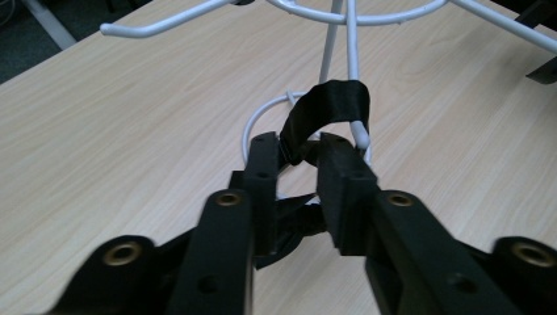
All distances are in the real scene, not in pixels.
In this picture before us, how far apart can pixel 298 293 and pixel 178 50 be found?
0.326m

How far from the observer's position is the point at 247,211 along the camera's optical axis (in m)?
0.070

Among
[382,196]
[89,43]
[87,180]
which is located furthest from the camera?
[89,43]

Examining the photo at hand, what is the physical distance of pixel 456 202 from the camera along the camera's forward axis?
0.935ft

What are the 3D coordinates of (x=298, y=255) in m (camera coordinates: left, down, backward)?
(-0.018, 0.089, -0.261)

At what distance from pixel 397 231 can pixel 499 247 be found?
23 mm

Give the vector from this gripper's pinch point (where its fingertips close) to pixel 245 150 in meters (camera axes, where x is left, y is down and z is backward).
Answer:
(0.046, -0.010, -0.193)

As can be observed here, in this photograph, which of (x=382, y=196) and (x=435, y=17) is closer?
(x=382, y=196)

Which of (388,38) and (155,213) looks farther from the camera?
(388,38)

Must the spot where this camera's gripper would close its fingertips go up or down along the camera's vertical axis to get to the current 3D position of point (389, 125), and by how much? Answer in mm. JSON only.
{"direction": "up", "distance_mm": 39}

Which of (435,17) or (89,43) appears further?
(435,17)

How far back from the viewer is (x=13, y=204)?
0.280 metres

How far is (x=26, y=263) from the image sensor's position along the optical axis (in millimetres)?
256

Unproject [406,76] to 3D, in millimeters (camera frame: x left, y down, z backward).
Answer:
(-161, -102, -358)

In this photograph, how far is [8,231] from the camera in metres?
0.268

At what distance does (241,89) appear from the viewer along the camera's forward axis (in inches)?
13.62

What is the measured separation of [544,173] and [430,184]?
0.411 feet

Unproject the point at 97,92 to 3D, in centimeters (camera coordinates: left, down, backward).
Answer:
(21.9, -7.9, -34.3)

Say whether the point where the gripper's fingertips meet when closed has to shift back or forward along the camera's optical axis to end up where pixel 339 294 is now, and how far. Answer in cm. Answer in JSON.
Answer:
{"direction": "forward", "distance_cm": 13.5}

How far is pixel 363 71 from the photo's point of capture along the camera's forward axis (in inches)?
14.22

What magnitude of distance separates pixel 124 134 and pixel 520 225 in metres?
0.420

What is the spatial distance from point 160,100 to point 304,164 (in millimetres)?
187

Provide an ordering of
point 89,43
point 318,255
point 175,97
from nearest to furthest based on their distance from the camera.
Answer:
1. point 318,255
2. point 175,97
3. point 89,43

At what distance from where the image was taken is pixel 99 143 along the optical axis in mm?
312

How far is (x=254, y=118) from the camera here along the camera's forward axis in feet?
1.057

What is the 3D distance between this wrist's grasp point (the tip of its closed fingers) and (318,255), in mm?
175

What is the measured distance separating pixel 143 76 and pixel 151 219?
0.609ft
